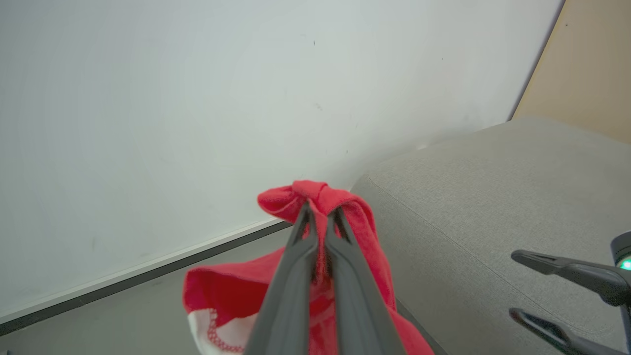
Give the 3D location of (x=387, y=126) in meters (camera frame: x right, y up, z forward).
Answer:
(0.273, 0.231, 0.917)

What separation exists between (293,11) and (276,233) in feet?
2.229

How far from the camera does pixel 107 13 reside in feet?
1.298

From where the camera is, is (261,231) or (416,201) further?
(261,231)

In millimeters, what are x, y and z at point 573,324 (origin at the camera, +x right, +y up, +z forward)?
(381, -203, 330)

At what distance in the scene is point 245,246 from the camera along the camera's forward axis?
84.3cm

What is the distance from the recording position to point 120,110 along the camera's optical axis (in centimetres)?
47.5

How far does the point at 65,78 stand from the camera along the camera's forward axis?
407mm

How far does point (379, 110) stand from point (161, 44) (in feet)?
2.166

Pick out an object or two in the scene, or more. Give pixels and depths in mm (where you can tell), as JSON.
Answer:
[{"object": "red fabric", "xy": [367, 221]}, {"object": "beige panel", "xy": [581, 64], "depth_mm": 1004}]

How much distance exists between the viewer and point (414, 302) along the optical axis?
0.530 meters

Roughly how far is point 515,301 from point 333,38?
69.4cm

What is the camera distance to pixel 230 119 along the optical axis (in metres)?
0.601

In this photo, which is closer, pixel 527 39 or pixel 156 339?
pixel 156 339

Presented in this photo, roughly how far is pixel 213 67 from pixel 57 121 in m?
0.313

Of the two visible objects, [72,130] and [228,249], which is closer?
[72,130]

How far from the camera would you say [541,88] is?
3.832ft

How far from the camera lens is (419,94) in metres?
0.919
